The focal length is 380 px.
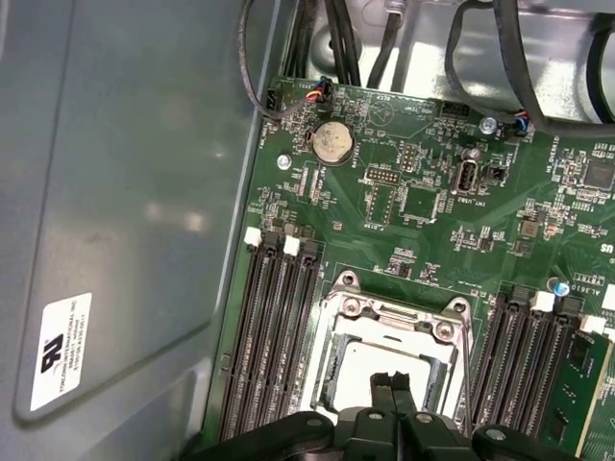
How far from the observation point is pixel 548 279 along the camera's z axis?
0.18 m

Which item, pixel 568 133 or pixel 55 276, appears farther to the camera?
pixel 568 133

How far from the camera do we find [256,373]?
207mm

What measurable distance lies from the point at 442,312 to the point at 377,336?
1.34 inches

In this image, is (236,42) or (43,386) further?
(236,42)

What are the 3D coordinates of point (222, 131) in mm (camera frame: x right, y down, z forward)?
(-37, -47, 169)

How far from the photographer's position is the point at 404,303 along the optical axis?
0.19 m

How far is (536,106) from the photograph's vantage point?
0.476 feet

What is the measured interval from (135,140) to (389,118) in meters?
0.12

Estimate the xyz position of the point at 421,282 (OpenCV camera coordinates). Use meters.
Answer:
(0.058, 0.022, 0.189)

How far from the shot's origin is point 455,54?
19.3cm

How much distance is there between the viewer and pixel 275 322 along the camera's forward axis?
20.5 cm

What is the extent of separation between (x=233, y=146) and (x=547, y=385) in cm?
18.6

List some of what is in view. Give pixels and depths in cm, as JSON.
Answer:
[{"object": "cpu cover", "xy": [394, 319], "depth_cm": 18.7}]

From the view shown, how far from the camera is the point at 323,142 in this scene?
19.0 cm

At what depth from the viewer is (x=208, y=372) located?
0.22 meters

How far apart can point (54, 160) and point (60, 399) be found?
6.8cm
